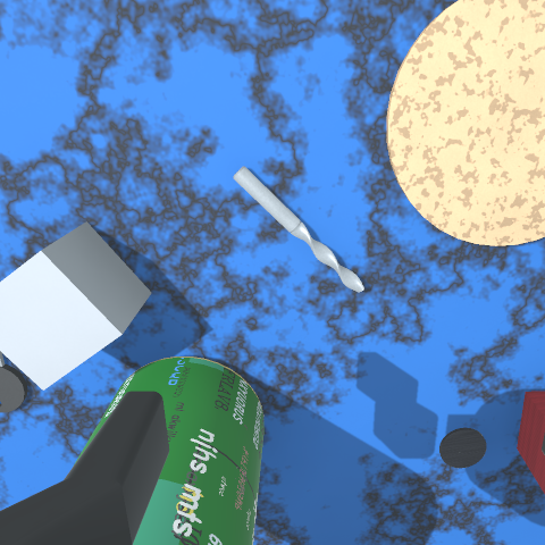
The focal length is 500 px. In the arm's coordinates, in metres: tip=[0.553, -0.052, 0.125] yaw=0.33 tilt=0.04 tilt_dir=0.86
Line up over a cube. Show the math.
Cube: pixel (60, 305)
Going straight down, the gripper lands at: (330, 276)
Error right in the picture ≈ -0.091 m
Error up in the picture ≈ 0.005 m (measured parallel to the ground, though from here the point appears below the landing spot)
Picture right, in the arm's axes = (cos(yaw), sin(yaw)) = (cos(0.33), sin(0.33)) = (0.946, 0.324)
Picture up, in the arm's axes = (-sin(yaw), cos(yaw)) = (-0.324, 0.946)
Move = error right × picture right + error up × picture up = -0.091 × (0.946, 0.324) + 0.005 × (-0.324, 0.946) = (-0.088, -0.025) m
New position = tip + move = (0.553, -0.052) + (-0.088, -0.025) = (0.465, -0.077) m
Length of the move = √((-0.088)² + (-0.025)²) = 0.091 m
Lined up already (within 0.02 m)? 0.091 ≥ 0.02, so no
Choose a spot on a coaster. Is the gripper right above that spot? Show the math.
Coaster: pixel (514, 116)
Going straight down, the gripper lands at: (330, 276)
Error right in the picture ≈ 0.065 m
Error up in the picture ≈ 0.062 m
Picture right, in the arm's axes = (cos(yaw), sin(yaw)) = (cos(0.33), sin(0.33)) = (0.946, 0.324)
Picture up, in the arm's axes = (-sin(yaw), cos(yaw)) = (-0.324, 0.946)
Move = error right × picture right + error up × picture up = 0.065 × (0.946, 0.324) + 0.062 × (-0.324, 0.946) = (0.041, 0.080) m
New position = tip + move = (0.553, -0.052) + (0.041, 0.080) = (0.594, 0.028) m
Length of the move = √(0.041² + 0.080²) = 0.090 m
Lined up (within 0.02 m)? 0.090 ≥ 0.02, so no
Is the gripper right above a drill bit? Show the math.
Drill bit: pixel (294, 225)
Going straight down, the gripper lands at: (330, 276)
Error right in the picture ≈ -0.014 m
Error up in the picture ≈ 0.023 m
Picture right, in the arm's axes = (cos(yaw), sin(yaw)) = (cos(0.33), sin(0.33)) = (0.946, 0.324)
Picture up, in the arm's axes = (-sin(yaw), cos(yaw)) = (-0.324, 0.946)
Move = error right × picture right + error up × picture up = -0.014 × (0.946, 0.324) + 0.023 × (-0.324, 0.946) = (-0.021, 0.017) m
New position = tip + move = (0.553, -0.052) + (-0.021, 0.017) = (0.532, -0.035) m
Length of the move = √((-0.021)² + 0.017²) = 0.027 m
Lined up (within 0.02 m)? 0.027 ≥ 0.02, so no
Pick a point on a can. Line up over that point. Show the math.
Can: pixel (201, 453)
Going straight down, the gripper lands at: (330, 276)
Error right in the picture ≈ -0.045 m
Error up in the picture ≈ -0.039 m
Picture right, in the arm's axes = (cos(yaw), sin(yaw)) = (cos(0.33), sin(0.33)) = (0.946, 0.324)
Picture up, in the arm's axes = (-sin(yaw), cos(yaw)) = (-0.324, 0.946)
Move = error right × picture right + error up × picture up = -0.045 × (0.946, 0.324) + (-0.039) × (-0.324, 0.946) = (-0.030, -0.051) m
New position = tip + move = (0.553, -0.052) + (-0.030, -0.051) = (0.523, -0.103) m
Length of the move = √((-0.030)² + (-0.051)²) = 0.059 m
Lined up already (within 0.02 m)? 0.059 ≥ 0.02, so no
